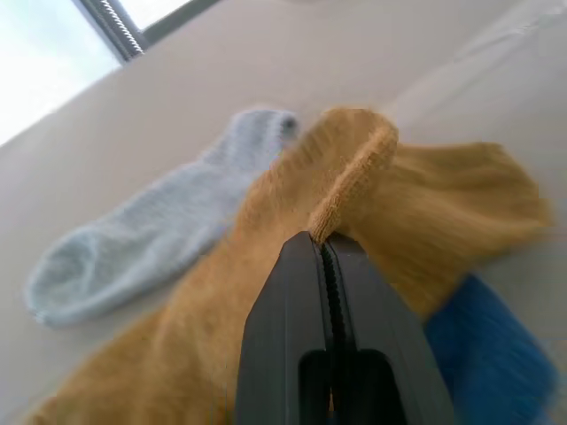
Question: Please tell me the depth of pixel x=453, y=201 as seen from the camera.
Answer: 5.4 inches

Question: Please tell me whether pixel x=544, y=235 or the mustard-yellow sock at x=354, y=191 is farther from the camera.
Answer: pixel x=544, y=235

